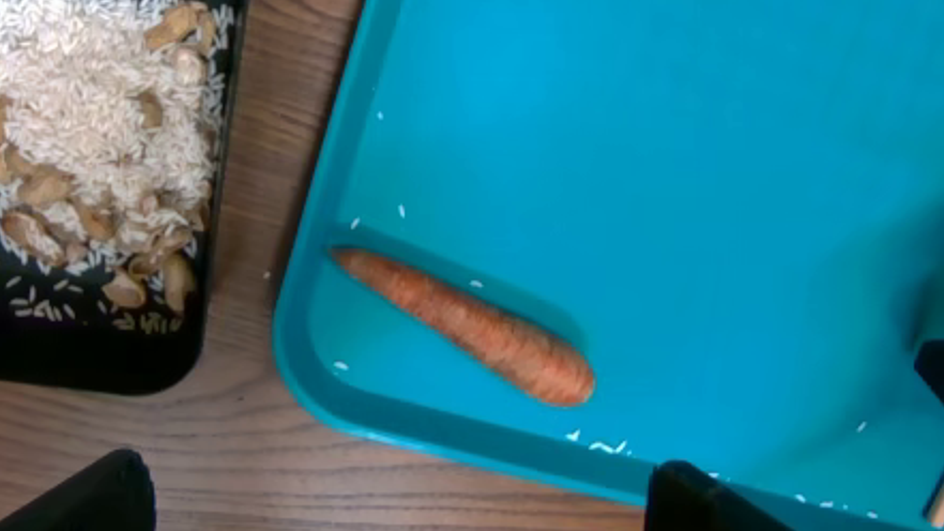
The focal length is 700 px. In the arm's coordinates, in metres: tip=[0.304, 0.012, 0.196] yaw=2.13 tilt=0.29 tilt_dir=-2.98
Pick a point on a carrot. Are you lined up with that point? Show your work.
Carrot: at (536, 360)
Going straight down, the gripper lands at: (344, 233)
Error right in the image ~ 0.077 m
Error up in the image ~ -0.051 m
Image right, in the arm's axes = (cos(yaw), sin(yaw)) = (cos(2.13), sin(2.13)) = (-0.531, 0.848)
Image up, in the arm's axes = (-sin(yaw), cos(yaw)) = (-0.848, -0.531)
Move = error right * image right + error up * image up = 0.077 * (-0.531, 0.848) + (-0.051) * (-0.848, -0.531) = (0.002, 0.092) m
Target = tip + move = (0.304, 0.012) + (0.002, 0.092) = (0.306, 0.104) m
Length of the move = sqrt(0.002**2 + 0.092**2) = 0.092 m
Lined up (within 0.02 m)? 0.092 >= 0.02, so no
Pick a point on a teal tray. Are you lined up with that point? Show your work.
Teal tray: at (711, 108)
Going straight down, the gripper lands at: (344, 233)
Error right in the image ~ 0.156 m
Error up in the image ~ 0.052 m
Image right, in the arm's axes = (cos(yaw), sin(yaw)) = (cos(2.13), sin(2.13)) = (-0.531, 0.848)
Image up, in the arm's axes = (-sin(yaw), cos(yaw)) = (-0.848, -0.531)
Move = error right * image right + error up * image up = 0.156 * (-0.531, 0.848) + 0.052 * (-0.848, -0.531) = (-0.127, 0.105) m
Target = tip + move = (0.304, 0.012) + (-0.127, 0.105) = (0.177, 0.117) m
Length of the move = sqrt((-0.127)**2 + 0.105**2) = 0.165 m
Lined up (within 0.02 m)? 0.165 >= 0.02, so no
